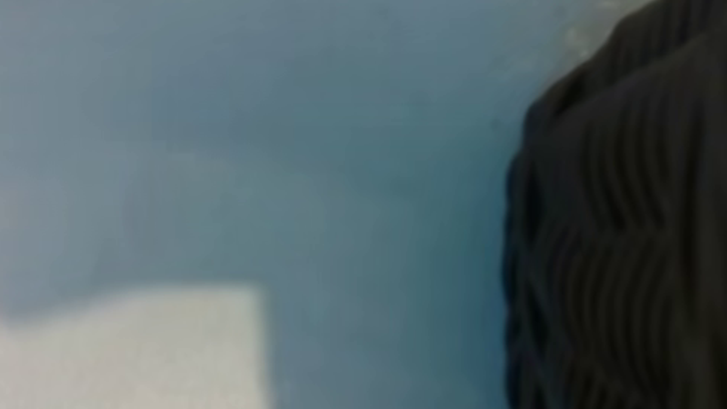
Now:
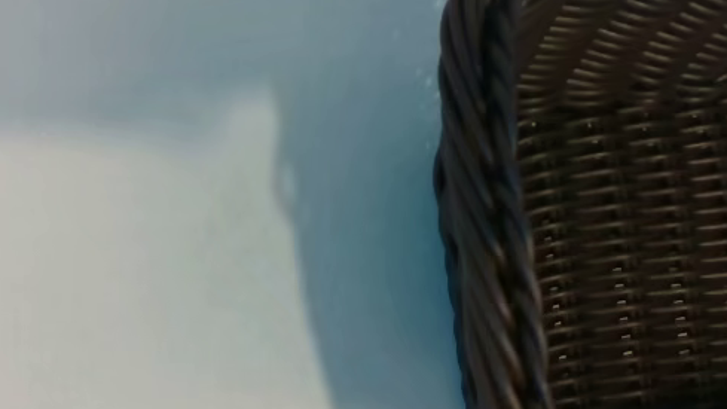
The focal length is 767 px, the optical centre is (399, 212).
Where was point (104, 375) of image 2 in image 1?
out of view
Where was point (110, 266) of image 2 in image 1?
out of view
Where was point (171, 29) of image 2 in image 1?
out of view
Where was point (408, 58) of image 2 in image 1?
out of view
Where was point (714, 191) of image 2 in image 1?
out of view
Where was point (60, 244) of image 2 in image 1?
out of view
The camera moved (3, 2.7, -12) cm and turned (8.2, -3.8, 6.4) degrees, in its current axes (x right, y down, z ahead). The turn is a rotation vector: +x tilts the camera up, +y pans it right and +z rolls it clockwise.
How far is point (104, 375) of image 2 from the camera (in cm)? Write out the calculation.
Match in image 1: out of view, so can't triangulate
Depth ≈ 26.9 cm
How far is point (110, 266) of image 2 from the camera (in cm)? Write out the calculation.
Match in image 1: out of view, so can't triangulate
Depth ≈ 26.9 cm
